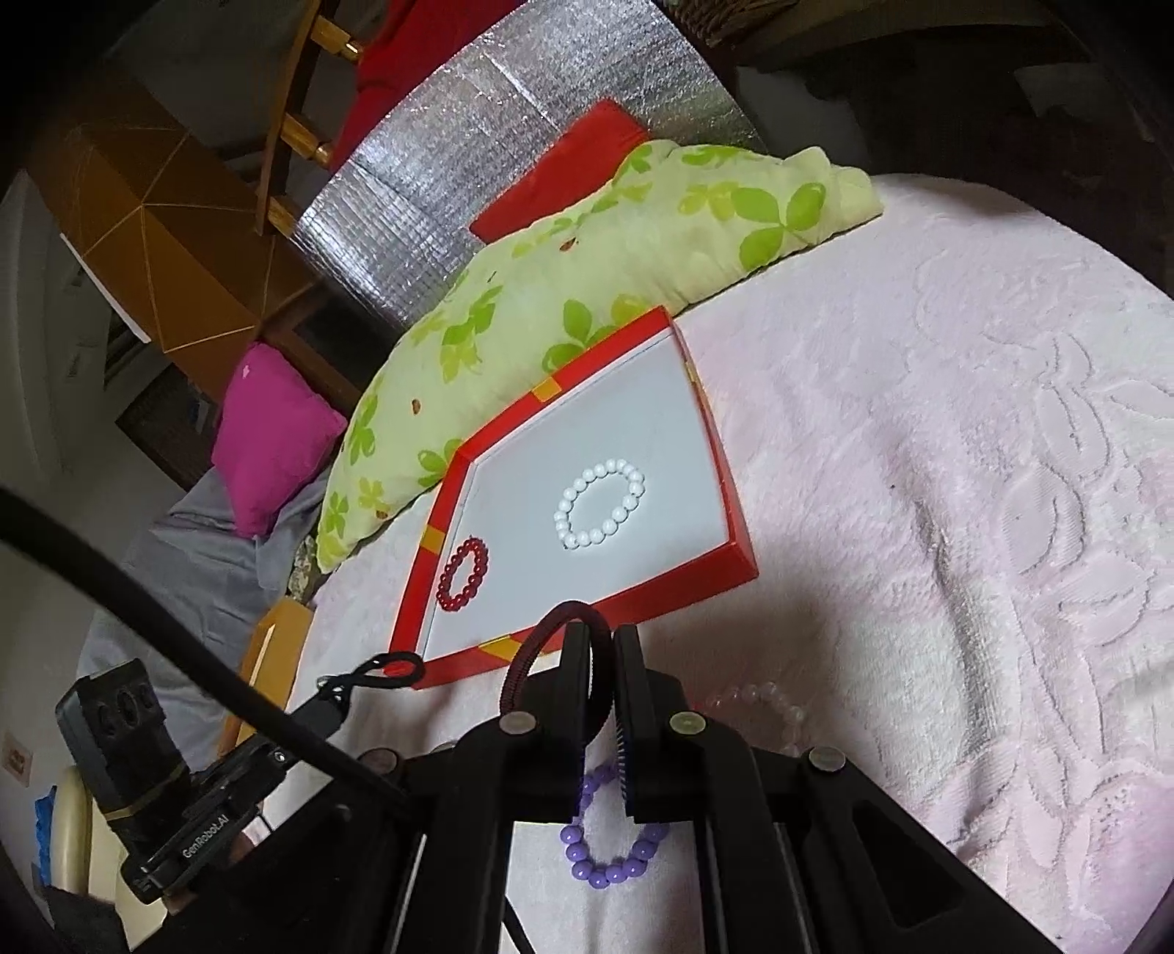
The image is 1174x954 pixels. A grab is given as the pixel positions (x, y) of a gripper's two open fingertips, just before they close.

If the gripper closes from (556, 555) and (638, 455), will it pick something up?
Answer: Yes

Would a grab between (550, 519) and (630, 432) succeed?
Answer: No

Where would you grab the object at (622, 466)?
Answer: [[552, 554], [645, 455]]

